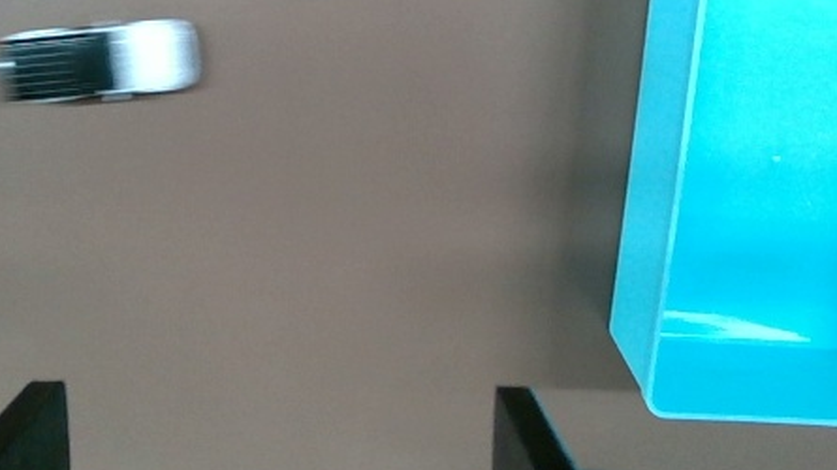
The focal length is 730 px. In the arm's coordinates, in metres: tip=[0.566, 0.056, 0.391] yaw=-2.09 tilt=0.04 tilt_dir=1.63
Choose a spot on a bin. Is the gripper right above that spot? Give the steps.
Bin: pixel (636, 245)
Going straight down, the gripper lands at: (332, 144)
Offset right in the picture ≈ 0.214 m
Offset up in the picture ≈ -0.066 m
Picture right, in the arm's axes = (cos(yaw), sin(yaw)) = (cos(-2.09), sin(-2.09)) = (-0.496, -0.868)
Picture up, in the arm's axes = (-sin(yaw), cos(yaw)) = (0.868, -0.496)
Move = offset right × picture right + offset up × picture up = 0.214 × (-0.496, -0.868) + (-0.066) × (0.868, -0.496) = (-0.163, -0.153) m
Goal = tip + move = (0.566, 0.056) + (-0.163, -0.153) = (0.403, -0.097) m
Distance to move = √((-0.163)² + (-0.153)²) = 0.224 m
Lined up (within 0.02 m)? 0.224 ≥ 0.02, so no
